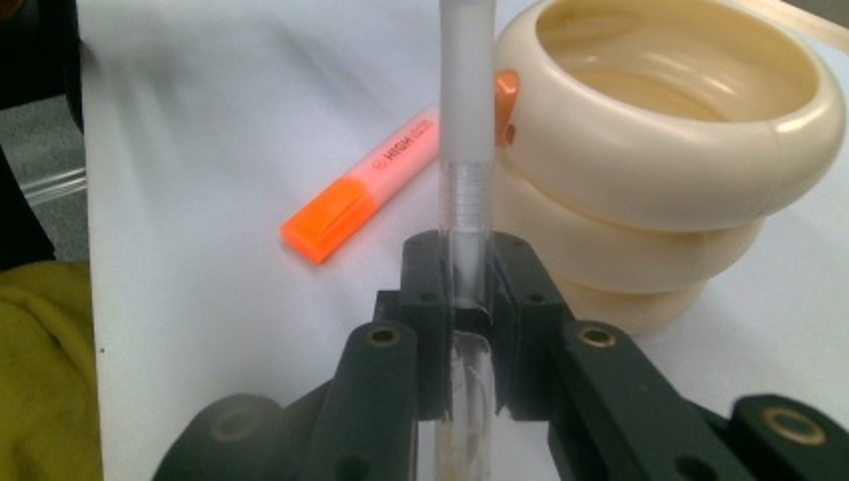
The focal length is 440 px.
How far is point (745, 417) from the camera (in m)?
0.05
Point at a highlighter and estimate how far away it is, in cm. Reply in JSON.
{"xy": [317, 229], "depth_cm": 18.8}
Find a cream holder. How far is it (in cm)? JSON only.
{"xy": [617, 121], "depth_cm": 10.5}
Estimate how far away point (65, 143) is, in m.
1.22
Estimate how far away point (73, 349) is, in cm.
24.5
